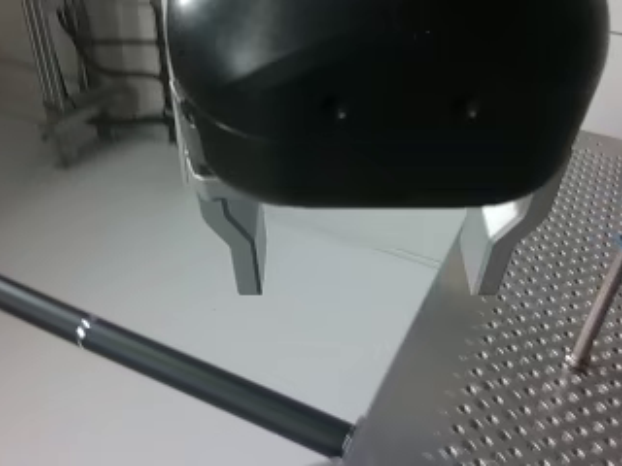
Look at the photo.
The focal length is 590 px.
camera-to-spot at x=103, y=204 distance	1.819 metres.
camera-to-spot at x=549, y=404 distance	0.437 metres.
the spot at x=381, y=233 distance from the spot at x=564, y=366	1.202 metres.
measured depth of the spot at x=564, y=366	0.470 metres.
